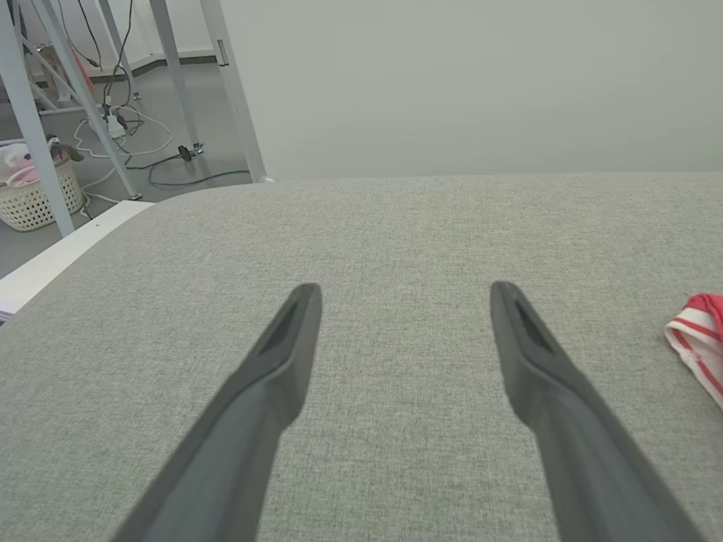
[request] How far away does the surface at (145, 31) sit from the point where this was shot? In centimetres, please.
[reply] around 266 cm
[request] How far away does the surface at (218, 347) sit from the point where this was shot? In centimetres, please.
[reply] around 26 cm
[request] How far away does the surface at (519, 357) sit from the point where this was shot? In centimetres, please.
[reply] around 8 cm
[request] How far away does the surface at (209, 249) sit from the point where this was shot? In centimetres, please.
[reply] around 35 cm
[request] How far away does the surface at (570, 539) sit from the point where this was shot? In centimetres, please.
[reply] around 6 cm
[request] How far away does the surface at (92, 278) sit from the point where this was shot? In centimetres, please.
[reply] around 35 cm
